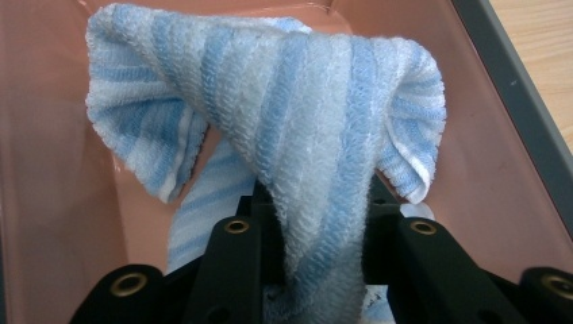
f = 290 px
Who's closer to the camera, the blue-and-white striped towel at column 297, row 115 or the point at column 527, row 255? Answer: The blue-and-white striped towel at column 297, row 115.
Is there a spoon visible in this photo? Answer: No, there isn't one.
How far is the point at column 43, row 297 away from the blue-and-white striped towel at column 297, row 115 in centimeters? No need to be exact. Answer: 10 cm.
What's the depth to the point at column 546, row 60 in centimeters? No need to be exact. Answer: 24 cm.
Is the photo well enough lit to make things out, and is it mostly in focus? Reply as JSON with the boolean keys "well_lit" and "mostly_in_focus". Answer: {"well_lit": true, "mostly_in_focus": true}
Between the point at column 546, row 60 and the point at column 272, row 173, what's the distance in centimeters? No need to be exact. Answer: 29 cm.
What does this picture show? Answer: A black gripper holds a striped cloth above a brownish-pink bin with a grey rim.
